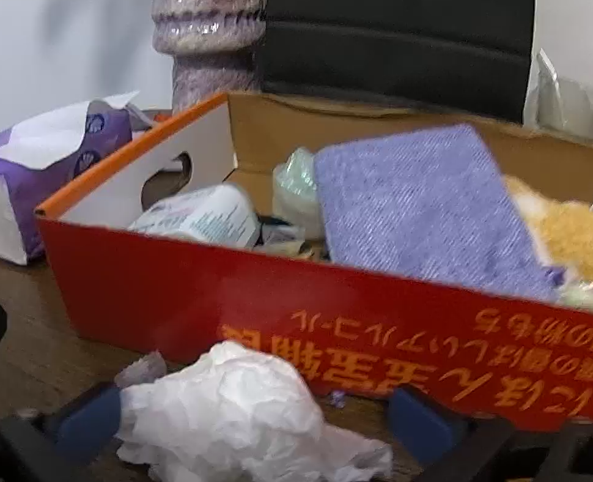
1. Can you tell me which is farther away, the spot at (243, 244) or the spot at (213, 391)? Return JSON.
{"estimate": "spot at (243, 244)"}
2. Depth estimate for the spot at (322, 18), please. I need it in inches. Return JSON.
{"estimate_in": 15.9}
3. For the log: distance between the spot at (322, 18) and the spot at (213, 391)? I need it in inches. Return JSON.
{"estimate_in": 14.8}
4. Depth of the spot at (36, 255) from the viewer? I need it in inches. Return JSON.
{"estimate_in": 10.6}
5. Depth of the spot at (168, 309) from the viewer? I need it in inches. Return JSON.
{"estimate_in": 7.1}
